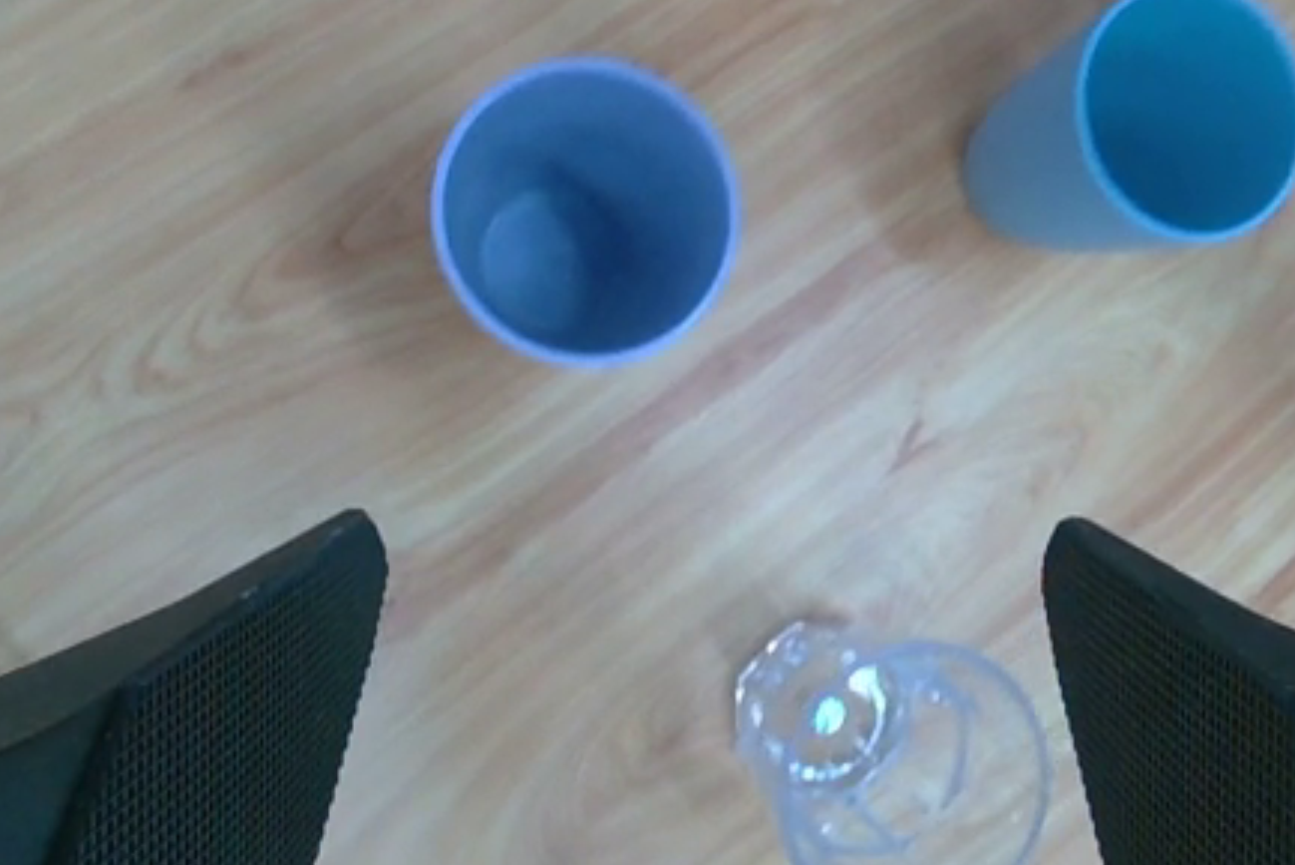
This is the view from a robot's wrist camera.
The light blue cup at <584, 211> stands 10.2 cm high.
